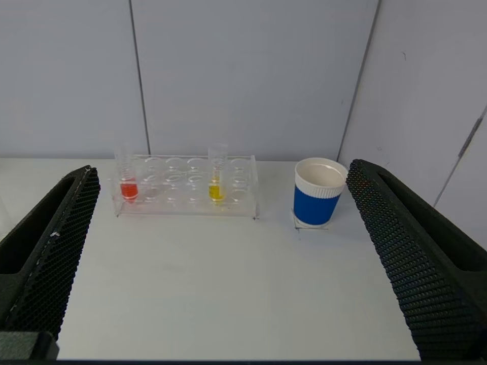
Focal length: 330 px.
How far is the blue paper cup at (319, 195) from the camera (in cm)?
51.2
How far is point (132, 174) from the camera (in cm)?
55.1
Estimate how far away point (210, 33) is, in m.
0.555
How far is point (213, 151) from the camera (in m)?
0.672
